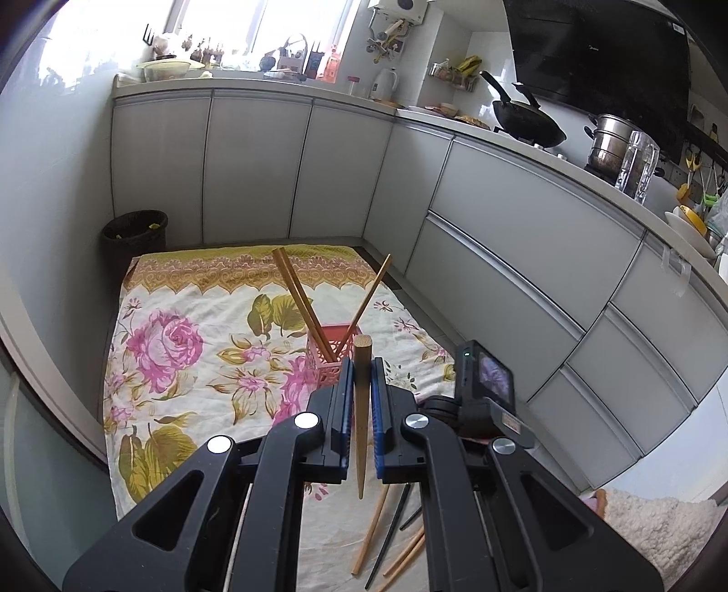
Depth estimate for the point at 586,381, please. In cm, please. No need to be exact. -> Estimated at 58 cm.
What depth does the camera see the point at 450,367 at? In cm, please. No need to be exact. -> About 51 cm from the camera.
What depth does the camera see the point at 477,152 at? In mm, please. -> Around 800 mm.
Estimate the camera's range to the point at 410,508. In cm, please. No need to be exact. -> I'd estimate 28 cm.
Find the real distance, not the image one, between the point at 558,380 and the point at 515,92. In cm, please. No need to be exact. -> ~141 cm
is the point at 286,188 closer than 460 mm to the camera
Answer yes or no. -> No.
